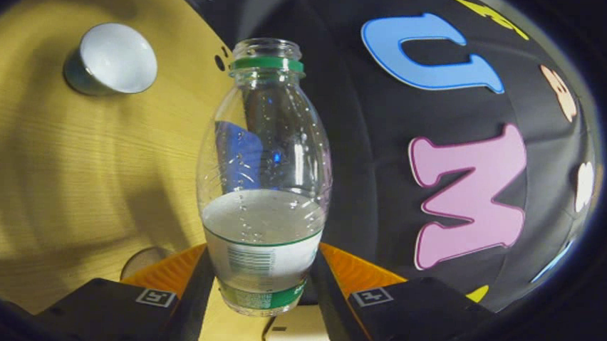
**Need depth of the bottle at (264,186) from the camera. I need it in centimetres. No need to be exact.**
The bottle at (264,186) sits about 9 cm away.

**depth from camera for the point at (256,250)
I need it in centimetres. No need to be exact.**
Maybe 10 cm.

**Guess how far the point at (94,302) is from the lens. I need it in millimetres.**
45 mm, roughly.

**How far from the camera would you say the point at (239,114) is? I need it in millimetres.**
That's 90 mm.

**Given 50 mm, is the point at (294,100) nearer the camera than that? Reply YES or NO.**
NO.

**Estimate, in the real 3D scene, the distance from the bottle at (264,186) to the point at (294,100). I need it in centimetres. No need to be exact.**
Around 4 cm.

